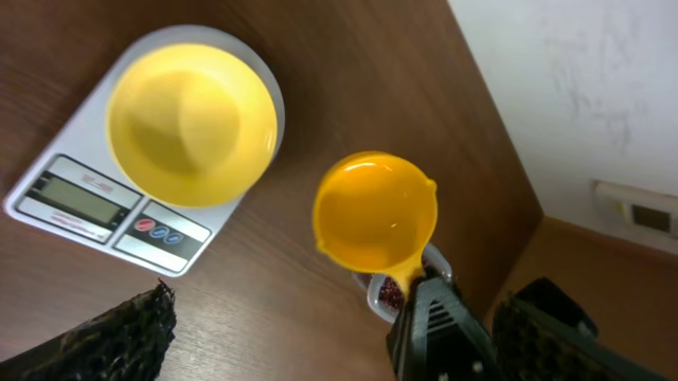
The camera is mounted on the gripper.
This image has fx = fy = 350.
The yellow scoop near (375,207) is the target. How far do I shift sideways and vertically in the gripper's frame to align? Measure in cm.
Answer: Aligning the claw with the yellow scoop near (375,207) in the tool frame takes 2.1 centimetres to the right and 2.2 centimetres down.
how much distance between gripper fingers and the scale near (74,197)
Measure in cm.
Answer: About 27.8 centimetres from the scale near (74,197).
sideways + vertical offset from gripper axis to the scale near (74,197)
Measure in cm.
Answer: The alignment correction needed for the scale near (74,197) in the gripper frame is 21.2 centimetres to the left and 5.2 centimetres down.
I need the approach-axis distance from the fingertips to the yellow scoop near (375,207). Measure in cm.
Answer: Close to 10.0 centimetres.
